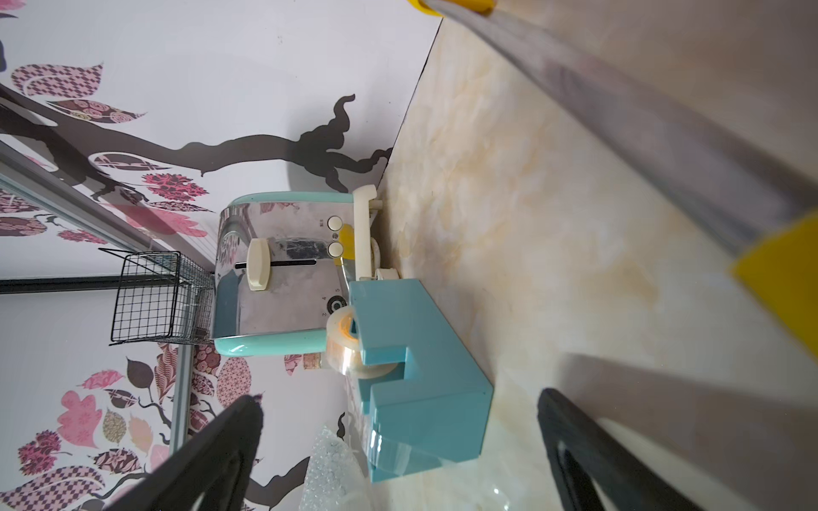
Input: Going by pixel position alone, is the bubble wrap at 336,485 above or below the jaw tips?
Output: below
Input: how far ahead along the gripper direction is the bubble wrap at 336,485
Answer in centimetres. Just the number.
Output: 14.2
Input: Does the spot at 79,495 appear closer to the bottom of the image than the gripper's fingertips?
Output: yes
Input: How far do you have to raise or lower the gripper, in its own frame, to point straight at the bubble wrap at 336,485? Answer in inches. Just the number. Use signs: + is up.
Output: -13.3
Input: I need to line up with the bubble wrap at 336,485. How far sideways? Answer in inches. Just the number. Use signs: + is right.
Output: -3.3
